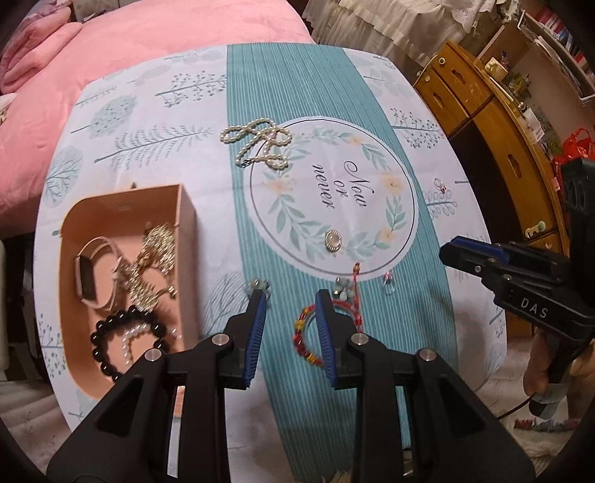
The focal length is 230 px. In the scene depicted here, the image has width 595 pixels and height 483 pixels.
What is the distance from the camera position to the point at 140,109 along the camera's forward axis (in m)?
0.231

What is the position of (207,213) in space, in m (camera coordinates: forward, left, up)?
(0.207, 0.080, 0.019)

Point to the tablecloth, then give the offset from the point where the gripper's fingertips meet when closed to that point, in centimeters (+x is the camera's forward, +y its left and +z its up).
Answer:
(309, 86), offset (15.8, -2.6, 25.4)

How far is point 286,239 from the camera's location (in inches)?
8.39

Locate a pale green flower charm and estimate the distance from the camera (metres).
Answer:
(342, 292), 0.206 metres

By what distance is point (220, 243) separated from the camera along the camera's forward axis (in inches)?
7.90

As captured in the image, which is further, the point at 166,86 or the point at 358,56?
the point at 358,56

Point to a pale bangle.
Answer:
(97, 273)

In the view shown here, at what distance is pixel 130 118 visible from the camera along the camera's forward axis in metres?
0.225

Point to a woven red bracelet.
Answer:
[309, 334]

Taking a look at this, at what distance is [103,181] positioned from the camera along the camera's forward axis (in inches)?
7.67

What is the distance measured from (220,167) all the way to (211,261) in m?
0.098

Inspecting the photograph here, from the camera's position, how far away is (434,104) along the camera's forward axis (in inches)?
29.58

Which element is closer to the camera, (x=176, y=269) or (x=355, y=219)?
(x=176, y=269)

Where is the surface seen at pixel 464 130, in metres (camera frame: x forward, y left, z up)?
(0.663, -0.703, 0.420)

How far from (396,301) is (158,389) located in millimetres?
223

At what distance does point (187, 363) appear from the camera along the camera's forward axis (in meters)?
0.068

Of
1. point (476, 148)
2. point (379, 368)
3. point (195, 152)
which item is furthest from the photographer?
point (476, 148)

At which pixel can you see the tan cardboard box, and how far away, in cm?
[126, 208], 16.8 cm

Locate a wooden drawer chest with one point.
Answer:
(480, 112)

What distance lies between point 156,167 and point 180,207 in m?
0.101

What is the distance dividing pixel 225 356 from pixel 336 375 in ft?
0.133

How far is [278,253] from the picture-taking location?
20.8 cm
